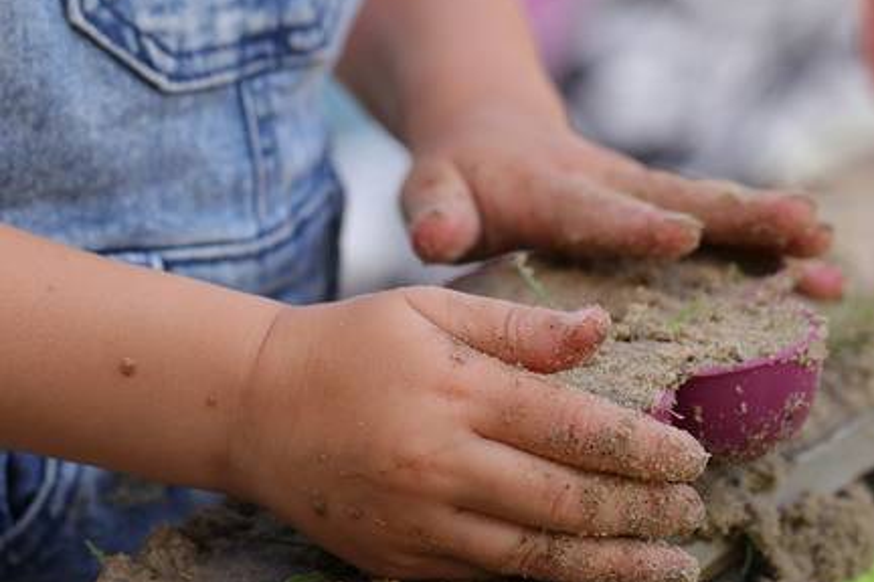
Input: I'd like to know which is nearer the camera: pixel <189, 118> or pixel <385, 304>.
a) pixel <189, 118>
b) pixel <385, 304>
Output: b) pixel <385, 304>
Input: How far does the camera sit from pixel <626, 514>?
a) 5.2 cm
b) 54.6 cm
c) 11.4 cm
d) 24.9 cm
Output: b) 54.6 cm
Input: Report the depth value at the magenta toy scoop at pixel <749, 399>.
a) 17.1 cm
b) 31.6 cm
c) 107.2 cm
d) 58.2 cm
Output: d) 58.2 cm
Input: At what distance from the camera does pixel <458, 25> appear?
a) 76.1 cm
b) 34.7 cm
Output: a) 76.1 cm
